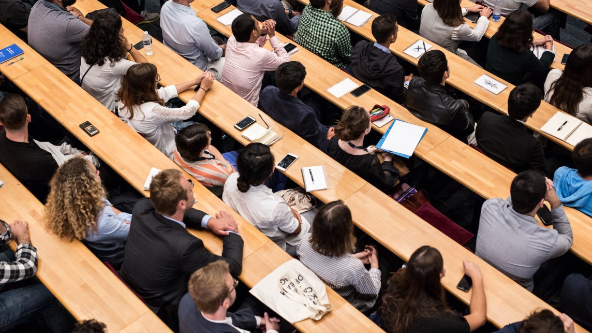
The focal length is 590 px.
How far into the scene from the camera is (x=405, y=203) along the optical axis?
486 centimetres

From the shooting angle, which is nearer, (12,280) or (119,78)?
(12,280)

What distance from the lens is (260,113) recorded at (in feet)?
17.4

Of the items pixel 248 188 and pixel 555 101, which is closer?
pixel 248 188

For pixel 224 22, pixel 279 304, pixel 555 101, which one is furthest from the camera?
pixel 224 22

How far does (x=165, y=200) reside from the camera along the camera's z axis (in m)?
3.86

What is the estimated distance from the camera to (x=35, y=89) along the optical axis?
18.1 feet

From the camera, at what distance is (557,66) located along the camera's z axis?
19.7 feet

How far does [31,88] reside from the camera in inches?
218

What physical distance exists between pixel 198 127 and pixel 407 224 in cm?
175

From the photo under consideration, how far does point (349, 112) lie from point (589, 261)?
2.04m

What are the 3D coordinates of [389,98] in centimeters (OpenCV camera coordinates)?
(94, -68, 584)

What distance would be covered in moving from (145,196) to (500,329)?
275 cm

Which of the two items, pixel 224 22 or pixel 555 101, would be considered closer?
pixel 555 101

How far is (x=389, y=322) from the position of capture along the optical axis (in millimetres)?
3682

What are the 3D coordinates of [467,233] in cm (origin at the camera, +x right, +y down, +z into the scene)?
(131, 51, 447)

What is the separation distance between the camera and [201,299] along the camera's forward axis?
3365 millimetres

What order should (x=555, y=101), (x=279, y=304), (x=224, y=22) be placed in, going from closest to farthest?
(x=279, y=304)
(x=555, y=101)
(x=224, y=22)

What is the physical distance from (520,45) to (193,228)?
3677 mm

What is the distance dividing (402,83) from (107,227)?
3.14 meters

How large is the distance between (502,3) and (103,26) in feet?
14.7

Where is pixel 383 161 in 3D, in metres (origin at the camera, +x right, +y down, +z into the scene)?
(0.75, -0.04, 5.01)

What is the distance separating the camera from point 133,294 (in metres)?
3.91
